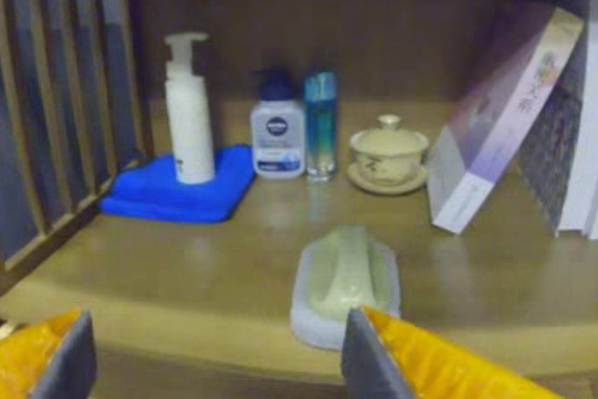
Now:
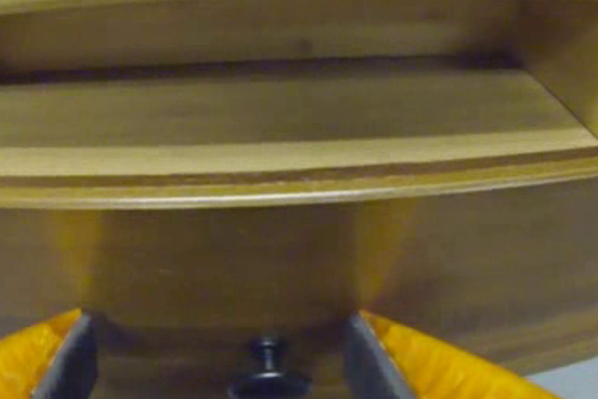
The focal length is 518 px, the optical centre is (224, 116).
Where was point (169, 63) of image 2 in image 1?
hidden
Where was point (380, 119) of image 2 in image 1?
out of view
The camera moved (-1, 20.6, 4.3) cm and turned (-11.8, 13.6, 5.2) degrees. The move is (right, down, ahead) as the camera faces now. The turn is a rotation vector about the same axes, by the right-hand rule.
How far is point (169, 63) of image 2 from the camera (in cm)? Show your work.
Match in image 1: hidden, so can't triangulate
Depth by eye: about 45.3 cm
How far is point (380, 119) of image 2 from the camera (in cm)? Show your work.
Match in image 1: out of view, so can't triangulate
Depth by eye: about 35.2 cm
